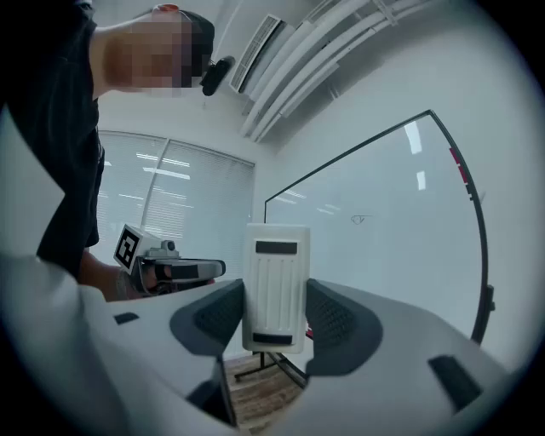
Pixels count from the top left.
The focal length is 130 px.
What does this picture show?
A white ribbed block with dark strips is held between two dark gripper fingers in a white room, with a person on the left and a whiteboard on the right.
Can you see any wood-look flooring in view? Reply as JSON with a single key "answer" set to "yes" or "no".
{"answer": "yes"}
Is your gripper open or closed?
Closed around an object
The spot at x=249, y=129 and the white ribbed eraser at pixel x=275, y=285: distance, in m? Just the number.
2.08
please estimate depth for the spot at x=215, y=190
[m] Just the number.
1.33
What's the depth to the white ribbed eraser at pixel x=275, y=285, in m? Just the number.
0.09
Between the spot at x=249, y=129 and the spot at x=157, y=190, which is nearer the lens?
spot at x=157, y=190
